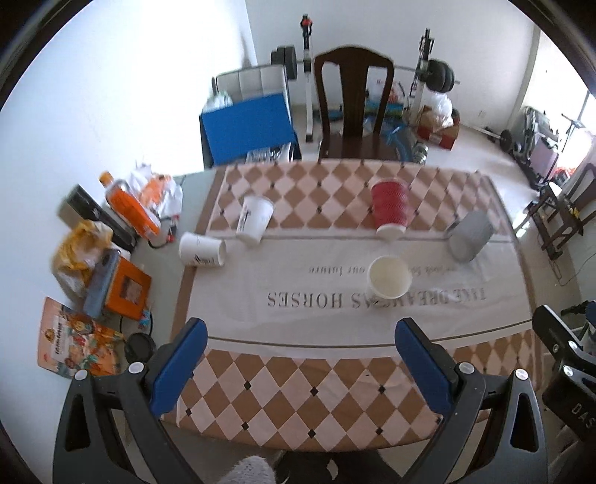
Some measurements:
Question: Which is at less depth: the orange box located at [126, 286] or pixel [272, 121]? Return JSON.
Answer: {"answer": "orange box located at [126, 286]"}

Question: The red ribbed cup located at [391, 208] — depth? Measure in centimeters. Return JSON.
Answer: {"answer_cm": 43.0}

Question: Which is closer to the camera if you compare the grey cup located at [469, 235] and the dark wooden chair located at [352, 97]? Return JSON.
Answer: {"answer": "grey cup"}

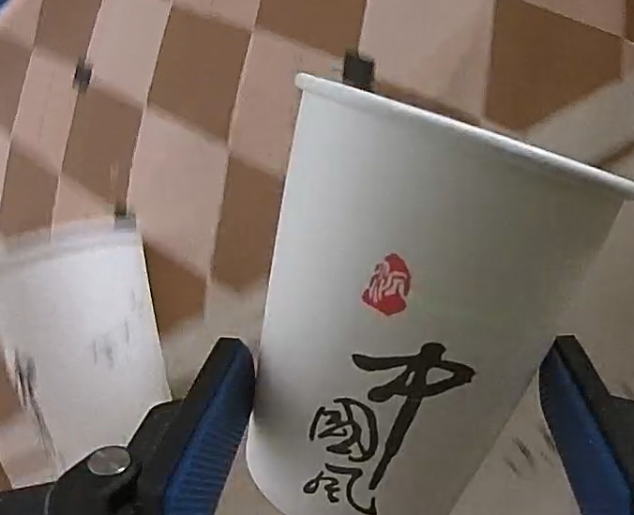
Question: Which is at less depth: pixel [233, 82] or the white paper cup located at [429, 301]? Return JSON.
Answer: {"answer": "white paper cup located at [429, 301]"}

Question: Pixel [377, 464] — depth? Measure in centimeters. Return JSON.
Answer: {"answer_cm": 9.7}

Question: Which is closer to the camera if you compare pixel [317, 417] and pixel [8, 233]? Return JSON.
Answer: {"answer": "pixel [317, 417]"}

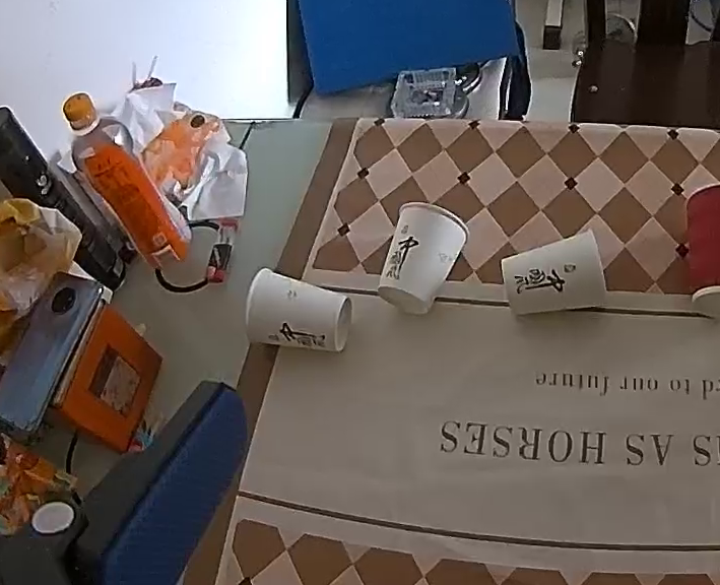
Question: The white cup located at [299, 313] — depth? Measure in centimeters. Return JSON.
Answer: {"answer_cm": 57.1}

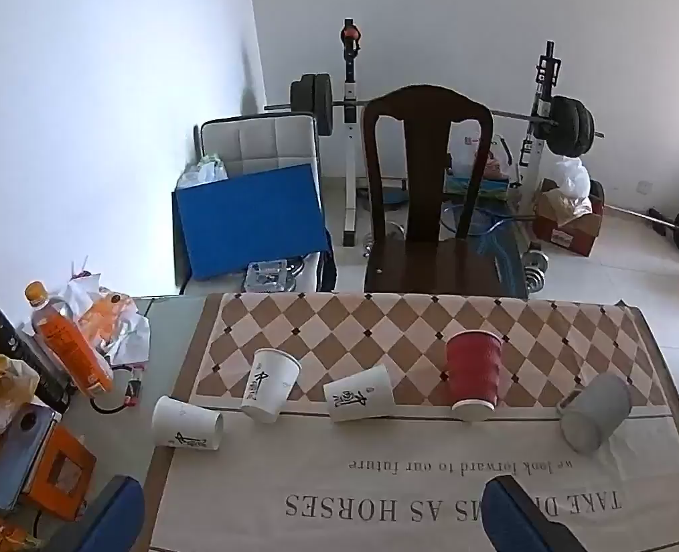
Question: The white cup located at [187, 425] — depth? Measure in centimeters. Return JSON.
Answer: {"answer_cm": 48.7}

